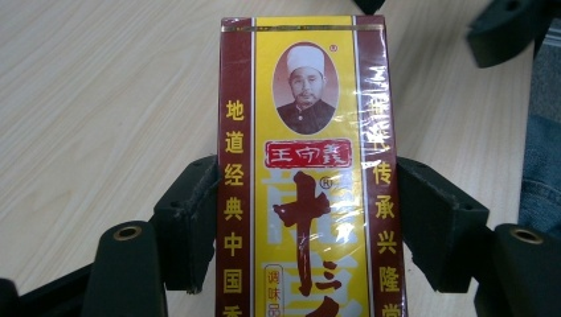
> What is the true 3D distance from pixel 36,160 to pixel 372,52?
21.7 centimetres
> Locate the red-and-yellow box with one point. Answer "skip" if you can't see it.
304,164
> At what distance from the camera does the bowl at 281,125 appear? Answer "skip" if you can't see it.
skip
